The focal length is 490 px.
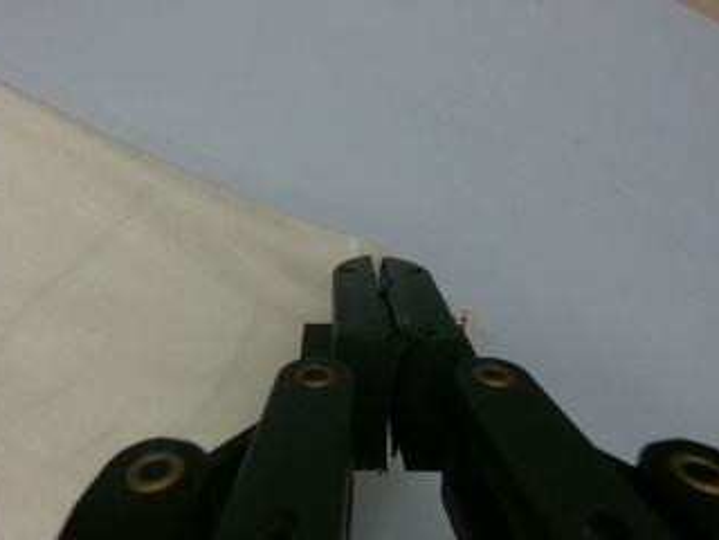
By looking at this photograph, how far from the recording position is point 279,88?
172mm

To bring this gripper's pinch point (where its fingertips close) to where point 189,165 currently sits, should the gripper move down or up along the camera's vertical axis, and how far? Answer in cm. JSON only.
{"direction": "up", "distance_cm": 4.1}

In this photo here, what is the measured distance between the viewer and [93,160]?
13.3 cm

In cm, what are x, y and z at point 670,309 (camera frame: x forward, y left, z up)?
(16.6, -10.3, -1.3)

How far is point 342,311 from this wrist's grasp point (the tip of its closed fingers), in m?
0.029

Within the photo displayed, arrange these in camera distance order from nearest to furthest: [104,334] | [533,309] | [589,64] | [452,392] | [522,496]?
1. [522,496]
2. [452,392]
3. [104,334]
4. [533,309]
5. [589,64]

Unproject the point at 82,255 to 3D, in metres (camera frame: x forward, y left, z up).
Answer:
(0.116, 0.068, 0.004)

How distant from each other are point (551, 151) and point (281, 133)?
102 millimetres

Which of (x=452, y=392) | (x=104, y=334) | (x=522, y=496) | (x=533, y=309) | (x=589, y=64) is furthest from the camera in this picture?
(x=589, y=64)

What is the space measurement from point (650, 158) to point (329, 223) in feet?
0.456

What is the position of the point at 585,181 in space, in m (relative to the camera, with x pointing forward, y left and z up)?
(0.185, -0.084, 0.033)

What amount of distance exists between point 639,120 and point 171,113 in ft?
0.612

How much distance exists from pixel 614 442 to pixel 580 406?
0.041ft

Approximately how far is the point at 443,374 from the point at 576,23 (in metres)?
0.221

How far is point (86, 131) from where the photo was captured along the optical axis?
0.145 metres

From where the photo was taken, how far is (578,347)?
15.1 cm

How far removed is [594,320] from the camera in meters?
0.157

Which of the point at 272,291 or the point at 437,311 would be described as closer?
the point at 437,311

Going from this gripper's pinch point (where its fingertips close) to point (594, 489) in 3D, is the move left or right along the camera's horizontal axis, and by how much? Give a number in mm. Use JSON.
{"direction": "right", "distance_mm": 22}

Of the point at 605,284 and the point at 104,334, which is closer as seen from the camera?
the point at 104,334

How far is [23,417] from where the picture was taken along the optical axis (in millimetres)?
91

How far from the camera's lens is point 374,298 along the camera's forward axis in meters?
0.090

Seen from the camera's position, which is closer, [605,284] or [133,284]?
[133,284]

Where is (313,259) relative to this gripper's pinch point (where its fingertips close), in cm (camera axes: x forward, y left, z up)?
(1.7, 1.6, 1.1)

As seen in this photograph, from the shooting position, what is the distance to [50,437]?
0.296 ft

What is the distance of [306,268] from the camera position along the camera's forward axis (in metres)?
0.127

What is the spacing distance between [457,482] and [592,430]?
0.272ft
